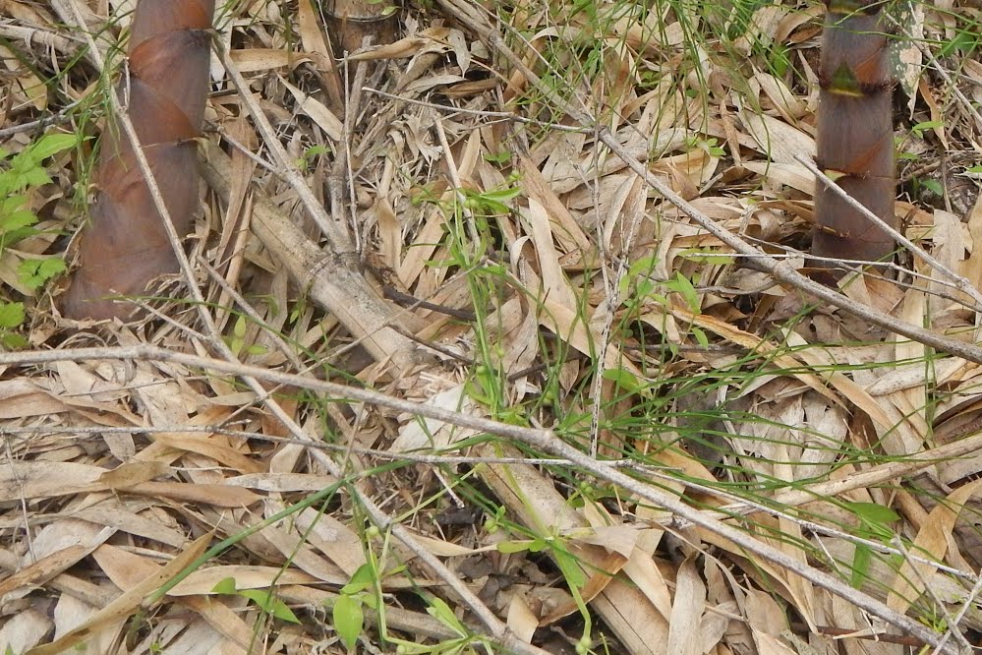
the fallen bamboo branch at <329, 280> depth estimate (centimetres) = 87.1
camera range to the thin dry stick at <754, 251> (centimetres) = 80.8
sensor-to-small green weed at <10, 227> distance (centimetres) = 85.7
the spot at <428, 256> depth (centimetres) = 89.7
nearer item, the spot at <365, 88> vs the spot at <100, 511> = spot at <100, 511>
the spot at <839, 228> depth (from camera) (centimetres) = 87.4
